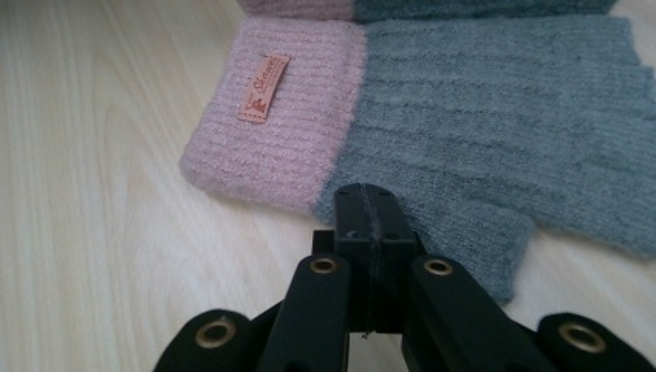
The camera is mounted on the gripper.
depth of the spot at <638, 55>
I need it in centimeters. 11.3 cm
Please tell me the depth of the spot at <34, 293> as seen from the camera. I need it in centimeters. 12.2 cm
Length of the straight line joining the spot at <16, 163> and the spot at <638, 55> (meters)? 0.249 m
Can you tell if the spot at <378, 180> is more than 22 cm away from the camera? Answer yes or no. No
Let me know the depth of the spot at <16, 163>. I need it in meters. 0.149 m
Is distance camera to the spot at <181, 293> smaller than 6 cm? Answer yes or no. No
